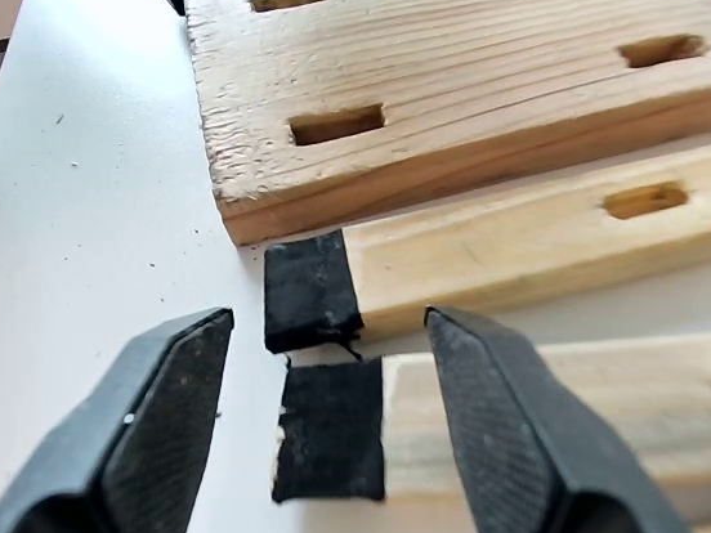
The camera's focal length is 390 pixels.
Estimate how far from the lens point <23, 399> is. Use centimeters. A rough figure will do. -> 12cm.
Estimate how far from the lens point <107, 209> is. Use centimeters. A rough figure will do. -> 16cm.
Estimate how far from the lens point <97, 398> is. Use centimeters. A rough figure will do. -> 6cm.
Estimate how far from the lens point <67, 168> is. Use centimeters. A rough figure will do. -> 17cm.
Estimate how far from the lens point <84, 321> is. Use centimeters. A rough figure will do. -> 13cm.
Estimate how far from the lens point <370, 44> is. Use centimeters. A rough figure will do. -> 17cm.
